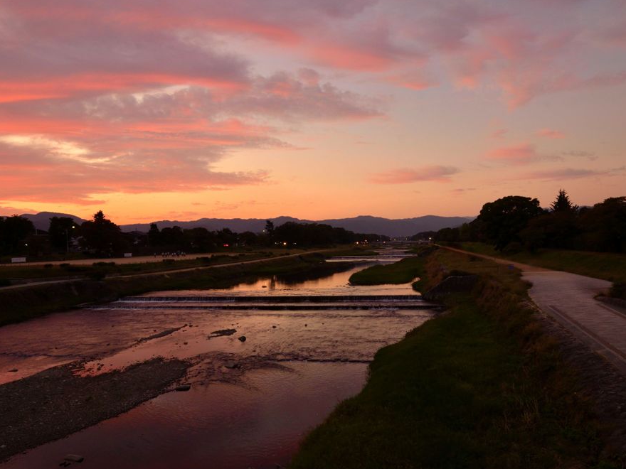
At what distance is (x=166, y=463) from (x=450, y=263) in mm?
53233

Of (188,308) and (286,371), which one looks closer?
(286,371)

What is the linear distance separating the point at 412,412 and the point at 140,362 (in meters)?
17.6

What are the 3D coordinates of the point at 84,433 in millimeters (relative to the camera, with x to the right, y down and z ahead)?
(-8827, 7706, 15630)

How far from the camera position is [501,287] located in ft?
96.8

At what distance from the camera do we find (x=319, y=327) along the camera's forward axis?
30880 mm

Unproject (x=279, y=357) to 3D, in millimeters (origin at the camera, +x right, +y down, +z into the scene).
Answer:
(-1942, 7366, 23647)

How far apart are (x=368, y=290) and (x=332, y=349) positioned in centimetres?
2538

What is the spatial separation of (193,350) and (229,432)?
12298mm

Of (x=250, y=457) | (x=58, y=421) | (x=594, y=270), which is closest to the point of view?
(x=250, y=457)

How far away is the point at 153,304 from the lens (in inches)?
1764

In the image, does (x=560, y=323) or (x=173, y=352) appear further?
(x=173, y=352)

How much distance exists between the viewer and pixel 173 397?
60.9ft

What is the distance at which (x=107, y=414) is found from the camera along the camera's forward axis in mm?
17040

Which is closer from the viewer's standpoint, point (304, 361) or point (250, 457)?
point (250, 457)

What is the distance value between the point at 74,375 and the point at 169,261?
5631 centimetres

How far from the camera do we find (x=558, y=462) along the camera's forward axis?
9.28 meters

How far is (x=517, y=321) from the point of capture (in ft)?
66.0

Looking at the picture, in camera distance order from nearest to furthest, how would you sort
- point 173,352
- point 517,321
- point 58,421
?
point 58,421
point 517,321
point 173,352

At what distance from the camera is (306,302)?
136 feet

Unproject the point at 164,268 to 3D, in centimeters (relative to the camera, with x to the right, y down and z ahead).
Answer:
(-2555, 590, 6933)

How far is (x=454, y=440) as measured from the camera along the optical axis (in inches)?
444

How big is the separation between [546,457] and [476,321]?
16869 mm
